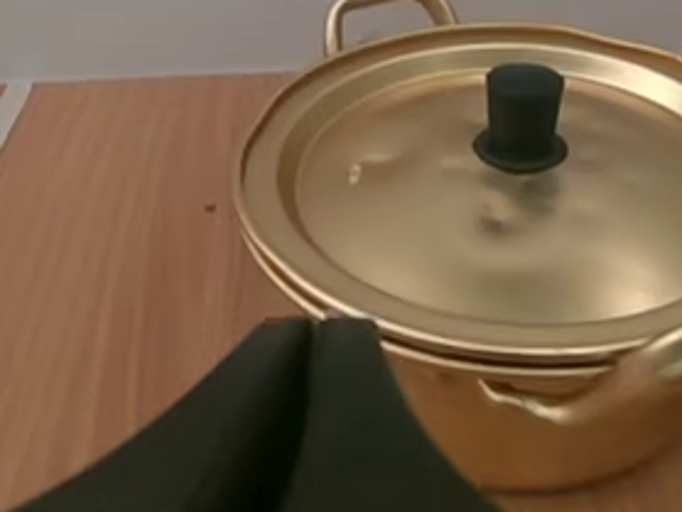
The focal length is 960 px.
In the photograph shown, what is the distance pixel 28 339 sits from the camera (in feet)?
1.121

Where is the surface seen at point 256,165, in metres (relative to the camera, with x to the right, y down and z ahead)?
(-0.025, -0.027, 0.284)

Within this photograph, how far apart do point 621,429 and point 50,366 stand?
185 mm

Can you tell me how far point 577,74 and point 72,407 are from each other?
0.657ft

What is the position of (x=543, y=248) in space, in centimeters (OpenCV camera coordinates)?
(5.3, -0.2, 25.0)

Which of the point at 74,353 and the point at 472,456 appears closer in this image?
the point at 472,456

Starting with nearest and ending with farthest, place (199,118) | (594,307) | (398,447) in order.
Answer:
(398,447) → (594,307) → (199,118)

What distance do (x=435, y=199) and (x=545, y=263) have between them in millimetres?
38

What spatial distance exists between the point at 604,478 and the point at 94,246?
0.209m

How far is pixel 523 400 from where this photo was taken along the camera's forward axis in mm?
231

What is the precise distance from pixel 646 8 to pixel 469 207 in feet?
0.854

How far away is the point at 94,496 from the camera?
0.080 meters

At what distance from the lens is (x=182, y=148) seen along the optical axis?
0.432 metres

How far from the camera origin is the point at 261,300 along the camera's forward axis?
0.351 m

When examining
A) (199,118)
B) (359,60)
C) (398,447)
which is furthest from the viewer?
(199,118)

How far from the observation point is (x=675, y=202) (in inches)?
10.49

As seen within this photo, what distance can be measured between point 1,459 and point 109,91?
22.4 centimetres

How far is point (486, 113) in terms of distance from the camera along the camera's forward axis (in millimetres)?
295

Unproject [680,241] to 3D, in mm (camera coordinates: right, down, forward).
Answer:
(91, -4, 252)

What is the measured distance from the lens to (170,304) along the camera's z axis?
35.1 cm

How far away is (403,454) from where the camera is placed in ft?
0.282

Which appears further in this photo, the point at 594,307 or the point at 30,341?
the point at 30,341
